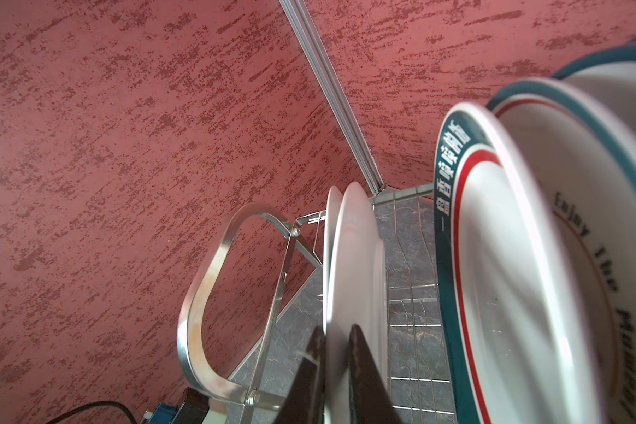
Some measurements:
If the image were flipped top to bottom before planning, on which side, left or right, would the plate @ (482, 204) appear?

right

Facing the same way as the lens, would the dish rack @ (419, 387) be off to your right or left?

right

